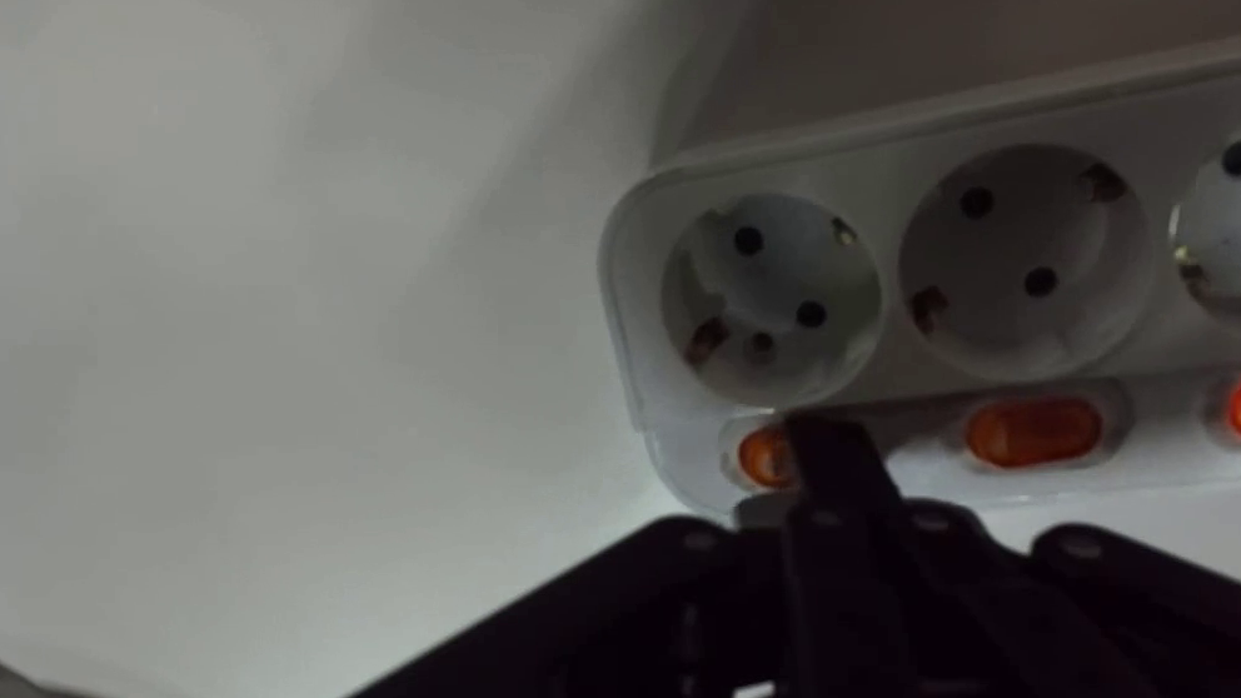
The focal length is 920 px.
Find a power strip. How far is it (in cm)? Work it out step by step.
Pixel: (1127, 233)
Endpoints: (1024, 84), (1062, 493)
Apparent span = √((1062 - 1024)² + (493 - 84)²) = 411 px
Actual span ≈ 7.2 cm
Depth = focal length × actual span / apparent span = 920 × 7.2 / 411 = 16.1 cm
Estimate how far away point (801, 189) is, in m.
0.16
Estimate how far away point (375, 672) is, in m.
0.27
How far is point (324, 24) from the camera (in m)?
0.20
